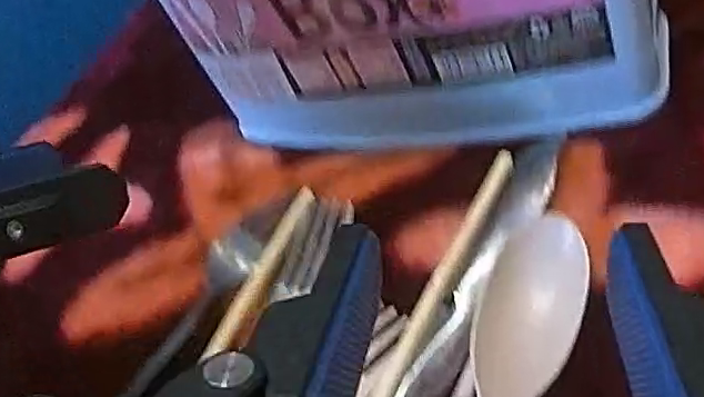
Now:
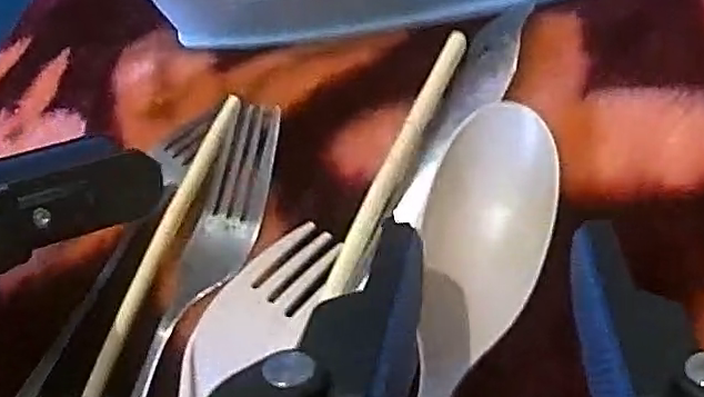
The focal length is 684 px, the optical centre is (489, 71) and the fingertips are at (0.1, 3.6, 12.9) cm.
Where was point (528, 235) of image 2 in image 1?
[564, 317]
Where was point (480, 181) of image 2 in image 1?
[526, 276]
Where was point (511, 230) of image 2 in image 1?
[550, 313]
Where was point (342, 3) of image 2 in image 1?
[403, 118]
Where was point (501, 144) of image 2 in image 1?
[544, 246]
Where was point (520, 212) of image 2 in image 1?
[557, 300]
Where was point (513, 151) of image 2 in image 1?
[554, 252]
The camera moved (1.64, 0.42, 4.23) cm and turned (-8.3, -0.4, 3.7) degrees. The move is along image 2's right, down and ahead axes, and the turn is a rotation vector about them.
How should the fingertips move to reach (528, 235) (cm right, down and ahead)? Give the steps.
Same point in image 1: (564, 317)
Lens distortion: too large to triangulate
Depth by eye ≈ 13.9 cm
Right of the camera = (x − centre x) × depth / focal length = (528 − 489) × 13.9 / 684 = 0.8 cm
Down from the camera = (y − centre y) × depth / focal length = (235 − 71) × 13.9 / 684 = 3.3 cm
Offset = (right, down, depth) − fingertips = (0.8, 3.3, 13.9) − (0.1, 3.6, 12.9) = (0.7, -0.3, 1.0) cm
Would the fingertips close on that exact spot? maybe
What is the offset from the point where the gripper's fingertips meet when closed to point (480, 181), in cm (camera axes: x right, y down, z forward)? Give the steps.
Same point in image 1: (526, 276)
Lens distortion: small
Corrected for the turn = (526, 276) rotated by (8.3, 0.4, -3.7) degrees = (539, 169)
Shift in x = 539 − 480 = 59 px
Pixels from centre = 539 − 489 = 50 px
Depth = (focal length × move right − pixels from centre × move ahead) / shift = (684 × 1.64 − 50 × 4.23) / 59 = (1121.76 − 211.5) / 59 = 910.26 / 59 = 15.4 cm
Right of the camera = (x − centre x) × depth / focal length = (480 − 489) × 15.4 / 684 = -0.2 cm
Down from the camera = (y − centre y) × depth / focal length = (181 − 71) × 15.4 / 684 = 2.5 cm
Offset = (right, down, depth) − fingertips = (-0.2, 2.5, 15.4) − (0.1, 3.6, 12.9) = (-0.3, -1.1, 2.5) cm
Would the fingertips close on that exact spot? no
